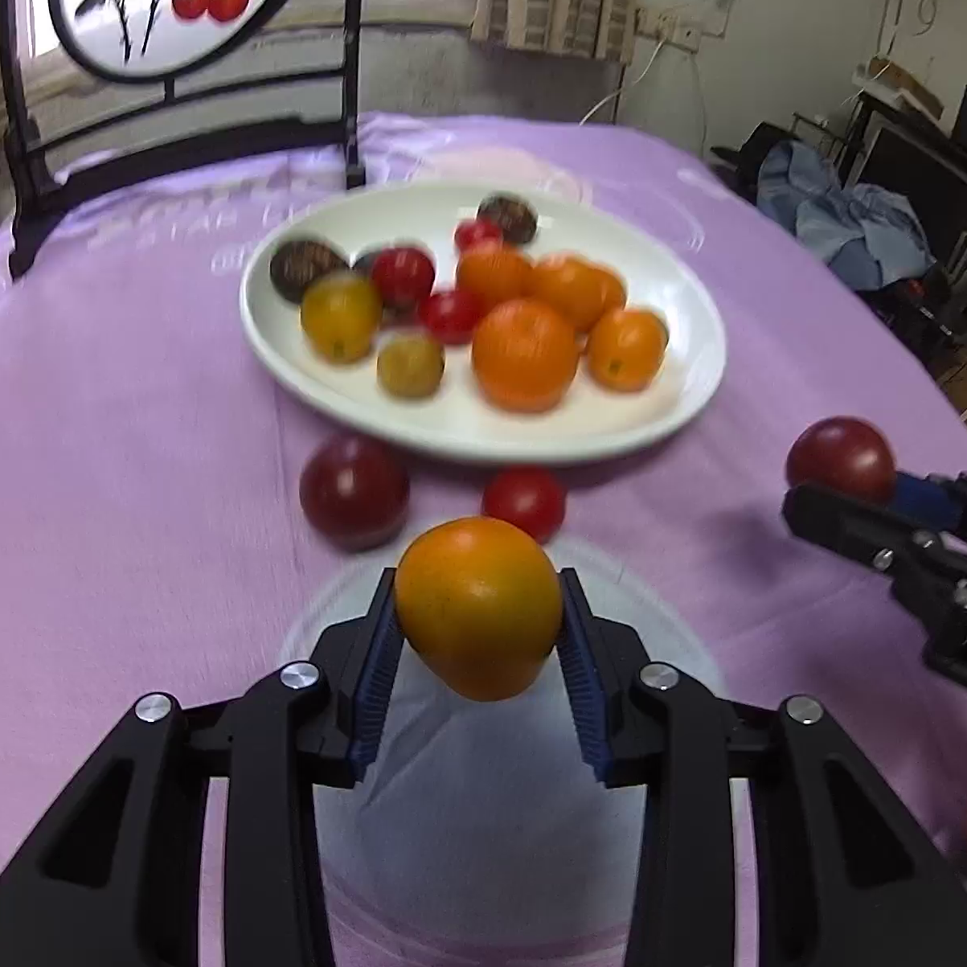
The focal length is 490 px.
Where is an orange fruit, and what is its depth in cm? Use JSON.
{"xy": [476, 604], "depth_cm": 9.4}
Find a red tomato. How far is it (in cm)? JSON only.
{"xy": [523, 499], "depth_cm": 16.9}
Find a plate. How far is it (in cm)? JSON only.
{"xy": [693, 391], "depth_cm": 21.1}
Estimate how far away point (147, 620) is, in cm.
14.5
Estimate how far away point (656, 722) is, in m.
0.07
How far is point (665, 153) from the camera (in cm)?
50.6
